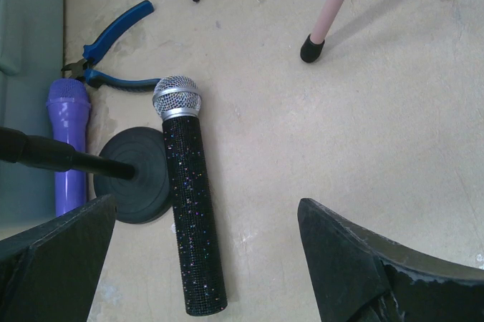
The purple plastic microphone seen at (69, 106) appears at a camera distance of thirty-six centimetres.
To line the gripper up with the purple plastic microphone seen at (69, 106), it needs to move seventeen centimetres left.
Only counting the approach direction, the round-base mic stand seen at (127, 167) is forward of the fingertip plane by thirteen centimetres.
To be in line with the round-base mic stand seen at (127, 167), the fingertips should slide nine centimetres left.
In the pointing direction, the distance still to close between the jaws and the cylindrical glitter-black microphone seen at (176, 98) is sixteen centimetres.
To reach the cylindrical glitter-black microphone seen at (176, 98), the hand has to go left.
